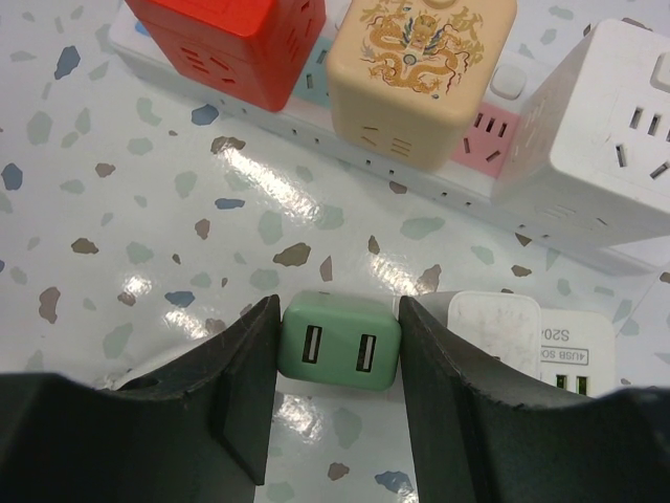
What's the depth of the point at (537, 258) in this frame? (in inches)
The depth of the point at (537, 258) is 8.7 inches.
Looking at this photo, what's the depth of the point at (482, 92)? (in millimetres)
The point at (482, 92) has a depth from the camera of 141 millimetres.
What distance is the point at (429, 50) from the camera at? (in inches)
Looking through the camera, the point at (429, 50) is about 5.5 inches away.
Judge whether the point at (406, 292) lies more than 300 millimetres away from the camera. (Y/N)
N
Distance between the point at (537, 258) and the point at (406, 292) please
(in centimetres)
The direct distance between the point at (537, 258) and the point at (406, 292) works out to 7.3 centimetres.
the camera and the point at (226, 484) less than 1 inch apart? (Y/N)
N
